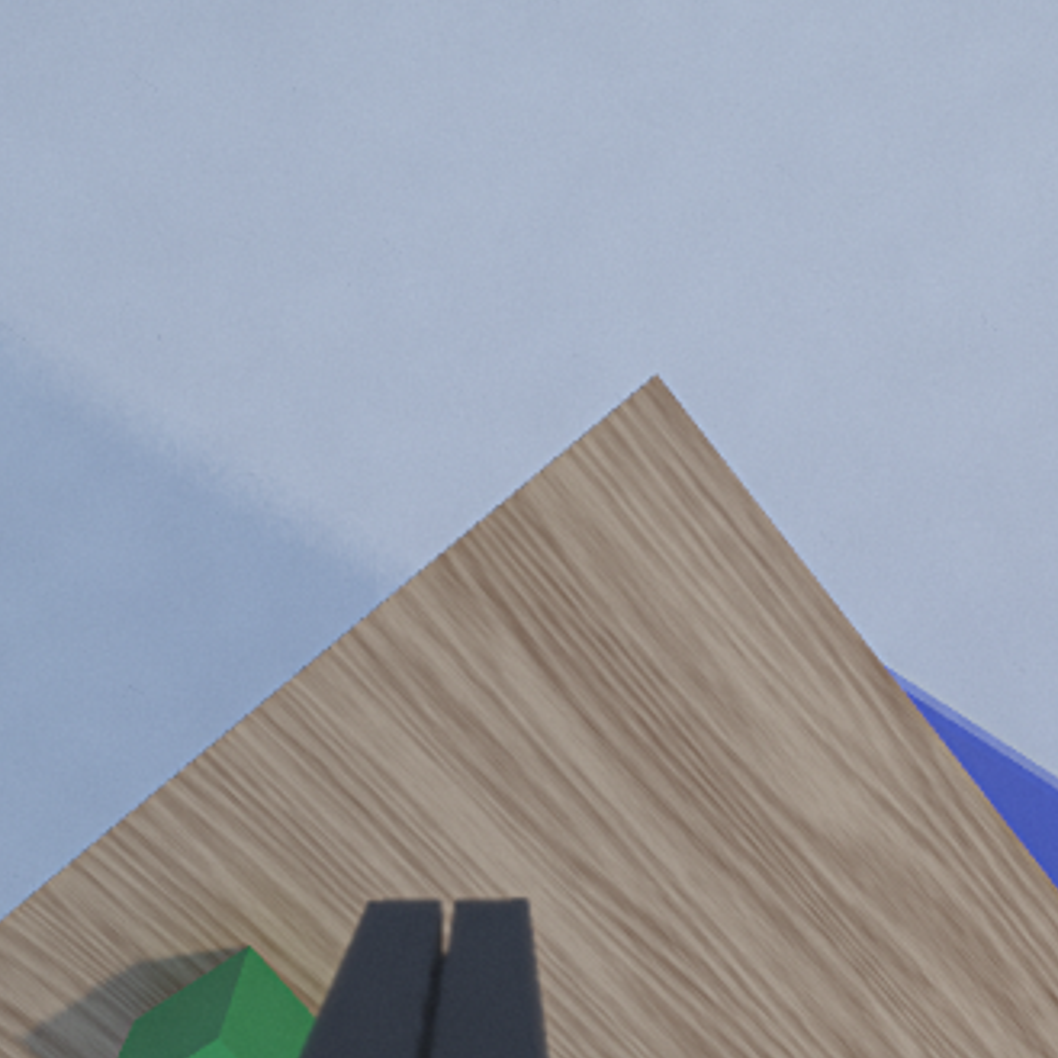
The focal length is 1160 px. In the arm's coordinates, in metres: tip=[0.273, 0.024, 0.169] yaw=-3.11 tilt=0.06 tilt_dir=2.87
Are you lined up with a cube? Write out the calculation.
Cube: at (204, 1049)
Spot straight below the gripper: (466, 608)
Offset right in the picture ~ -0.054 m
Offset up in the picture ~ -0.079 m
Picture right, in the arm's axes = (cos(yaw), sin(yaw)) = (cos(-3.11), sin(-3.11)) = (-1.000, -0.032)
Picture up, in the arm's axes = (-sin(yaw), cos(yaw)) = (0.032, -1.000)
Move = offset right * picture right + offset up * picture up = -0.054 * (-1.000, -0.032) + (-0.079) * (0.032, -1.000) = (0.051, 0.081) m
Goal = tip + move = (0.273, 0.024) + (0.051, 0.081) = (0.324, 0.105) m
Length of the move = sqrt(0.051**2 + 0.081**2) = 0.096 m
Lined up (within 0.02 m)? 0.096 >= 0.02, so no
